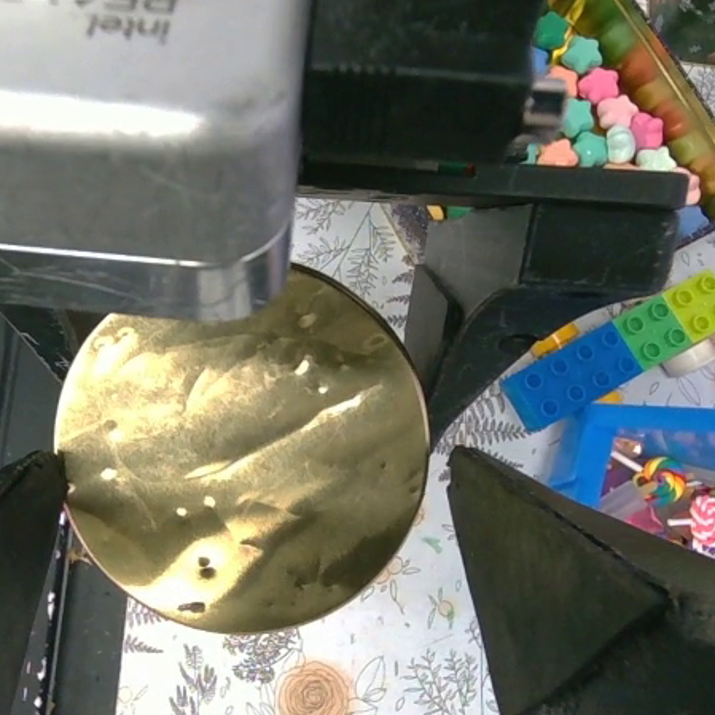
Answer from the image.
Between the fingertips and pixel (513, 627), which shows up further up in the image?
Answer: the fingertips
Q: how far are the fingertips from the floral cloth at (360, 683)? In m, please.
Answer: 0.280
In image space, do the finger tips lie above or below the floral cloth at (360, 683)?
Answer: above
